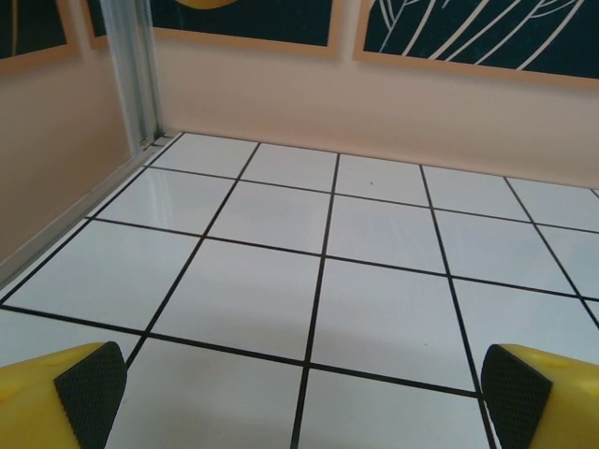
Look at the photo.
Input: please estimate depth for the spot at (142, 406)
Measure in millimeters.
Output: 188 mm.
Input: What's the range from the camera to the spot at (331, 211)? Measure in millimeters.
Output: 350 mm.
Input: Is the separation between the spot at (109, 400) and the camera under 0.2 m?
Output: Yes.
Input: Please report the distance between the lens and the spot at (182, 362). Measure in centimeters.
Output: 21 cm.
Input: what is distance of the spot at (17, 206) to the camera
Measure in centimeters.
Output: 31 cm.
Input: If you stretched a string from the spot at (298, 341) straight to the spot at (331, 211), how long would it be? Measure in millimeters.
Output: 152 mm.
